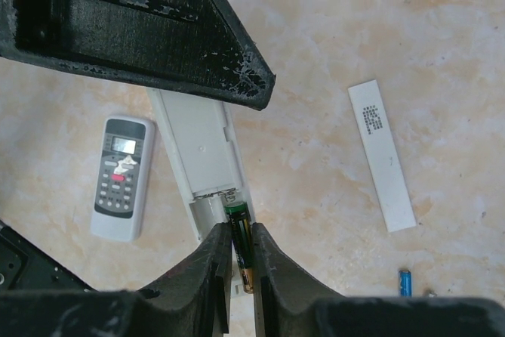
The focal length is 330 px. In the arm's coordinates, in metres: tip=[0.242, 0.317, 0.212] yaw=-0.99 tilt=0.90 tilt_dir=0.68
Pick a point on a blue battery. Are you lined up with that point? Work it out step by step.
Blue battery: at (404, 273)
Going straight down, the gripper lands at: (239, 228)
Error right in the image: about 0.139 m
Error up in the image: about -0.065 m
Image right, in the arm's axes = (cos(yaw), sin(yaw)) = (cos(-0.99), sin(-0.99)) = (0.549, -0.836)
Image up, in the arm's axes = (-sin(yaw), cos(yaw)) = (0.836, 0.549)
Move = error right * image right + error up * image up = 0.139 * (0.549, -0.836) + (-0.065) * (0.836, 0.549) = (0.022, -0.152) m
Target = tip + move = (0.242, 0.317) + (0.022, -0.152) = (0.264, 0.165) m
Distance to move = sqrt(0.022^2 + (-0.152)^2) = 0.154 m
Lined up (within 0.02 m)? 0.154 >= 0.02, so no
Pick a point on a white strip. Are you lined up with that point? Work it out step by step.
White strip: at (374, 126)
Going straight down, the gripper lands at: (239, 228)
Error right in the image: about 0.109 m
Error up in the image: about 0.082 m
Image right, in the arm's axes = (cos(yaw), sin(yaw)) = (cos(-0.99), sin(-0.99)) = (0.549, -0.836)
Image up, in the arm's axes = (-sin(yaw), cos(yaw)) = (0.836, 0.549)
Move = error right * image right + error up * image up = 0.109 * (0.549, -0.836) + 0.082 * (0.836, 0.549) = (0.128, -0.046) m
Target = tip + move = (0.242, 0.317) + (0.128, -0.046) = (0.370, 0.271) m
Distance to move = sqrt(0.128^2 + (-0.046)^2) = 0.136 m
Lined up (within 0.02 m)? 0.136 >= 0.02, so no
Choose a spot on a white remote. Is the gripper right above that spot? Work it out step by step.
White remote: at (129, 132)
Going straight down, the gripper lands at: (239, 228)
Error right in the image: about -0.142 m
Error up in the image: about 0.077 m
Image right, in the arm's axes = (cos(yaw), sin(yaw)) = (cos(-0.99), sin(-0.99)) = (0.549, -0.836)
Image up, in the arm's axes = (-sin(yaw), cos(yaw)) = (0.836, 0.549)
Move = error right * image right + error up * image up = -0.142 * (0.549, -0.836) + 0.077 * (0.836, 0.549) = (-0.014, 0.161) m
Target = tip + move = (0.242, 0.317) + (-0.014, 0.161) = (0.228, 0.478) m
Distance to move = sqrt((-0.014)^2 + 0.161^2) = 0.162 m
Lined up (within 0.02 m)? 0.162 >= 0.02, so no
